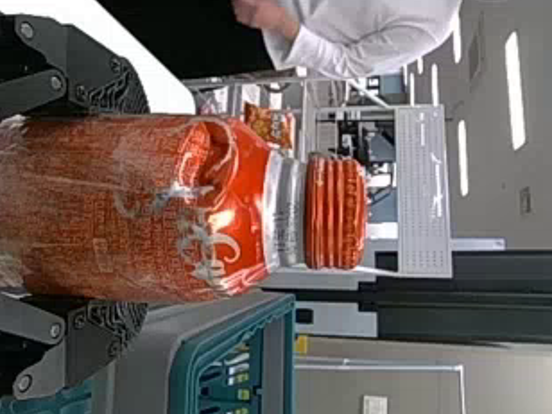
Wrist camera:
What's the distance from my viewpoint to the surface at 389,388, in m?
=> Its depth is about 2.1 meters.
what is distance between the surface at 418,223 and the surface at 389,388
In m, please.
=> Around 1.1 meters, point to point.
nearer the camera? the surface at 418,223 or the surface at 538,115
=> The surface at 418,223 is nearer.
